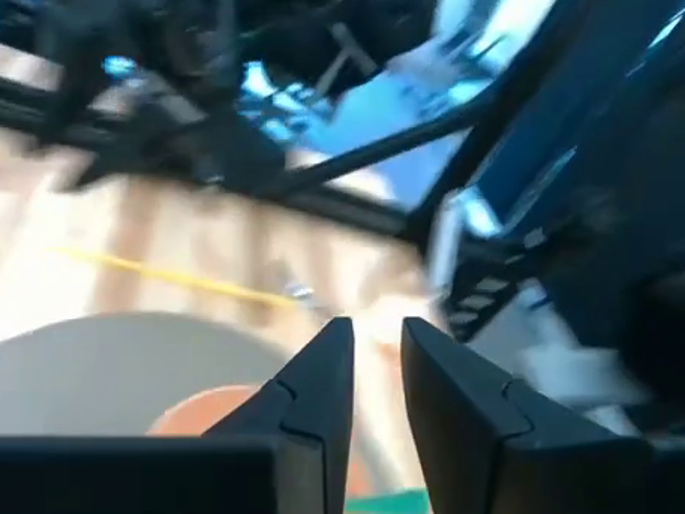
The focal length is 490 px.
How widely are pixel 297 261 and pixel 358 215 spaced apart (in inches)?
6.07

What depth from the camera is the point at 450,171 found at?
0.662 m

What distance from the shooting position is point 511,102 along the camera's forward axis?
0.591 metres

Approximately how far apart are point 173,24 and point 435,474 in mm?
220

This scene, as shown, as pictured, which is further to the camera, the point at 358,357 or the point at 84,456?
the point at 358,357

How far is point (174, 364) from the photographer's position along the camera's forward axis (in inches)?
15.98

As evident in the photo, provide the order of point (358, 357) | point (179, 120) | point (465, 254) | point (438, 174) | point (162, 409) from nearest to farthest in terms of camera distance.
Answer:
point (179, 120) → point (162, 409) → point (358, 357) → point (438, 174) → point (465, 254)

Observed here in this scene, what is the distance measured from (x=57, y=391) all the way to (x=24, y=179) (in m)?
0.248

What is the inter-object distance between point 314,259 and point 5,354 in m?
0.332

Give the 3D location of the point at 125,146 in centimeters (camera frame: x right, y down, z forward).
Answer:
(-11.9, -6.1, 26.3)

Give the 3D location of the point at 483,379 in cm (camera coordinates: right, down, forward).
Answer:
(2.2, 1.9, 7.5)

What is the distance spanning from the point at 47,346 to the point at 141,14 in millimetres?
275

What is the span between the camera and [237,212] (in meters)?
0.598

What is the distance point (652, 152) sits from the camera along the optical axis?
0.719m

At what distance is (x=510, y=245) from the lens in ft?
2.672

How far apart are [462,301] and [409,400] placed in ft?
2.424

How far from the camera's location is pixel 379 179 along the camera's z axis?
0.819m

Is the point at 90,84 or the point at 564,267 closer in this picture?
the point at 90,84

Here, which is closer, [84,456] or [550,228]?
[84,456]

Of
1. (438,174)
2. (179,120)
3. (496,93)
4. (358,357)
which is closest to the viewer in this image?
(179,120)

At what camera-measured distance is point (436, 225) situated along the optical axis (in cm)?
70.1

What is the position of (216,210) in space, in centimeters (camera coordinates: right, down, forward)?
(-15.1, -5.6, 58.2)

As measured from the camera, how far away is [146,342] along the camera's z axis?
40.9cm
